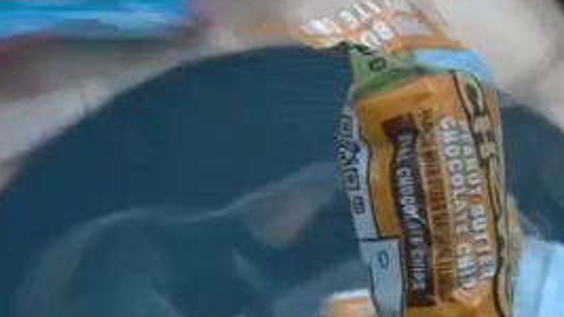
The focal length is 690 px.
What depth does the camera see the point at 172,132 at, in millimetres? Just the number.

330

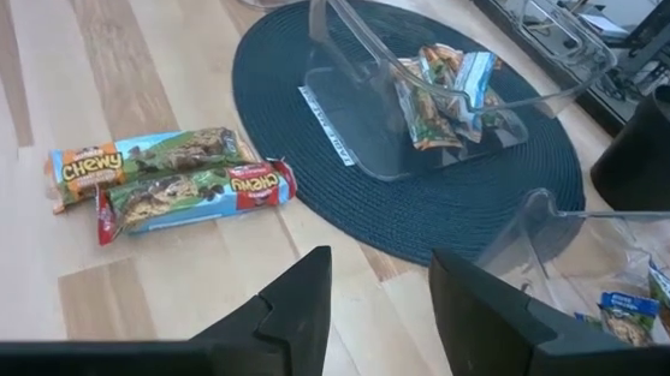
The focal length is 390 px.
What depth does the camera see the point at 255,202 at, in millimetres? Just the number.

269

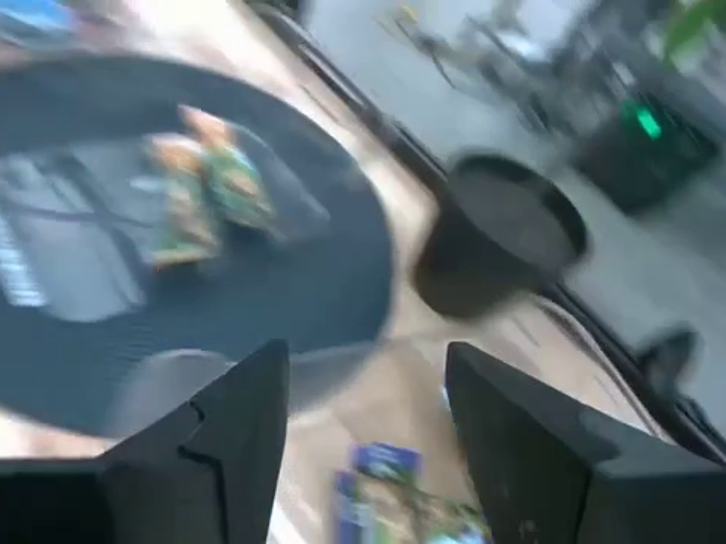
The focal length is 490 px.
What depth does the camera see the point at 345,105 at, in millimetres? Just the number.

557

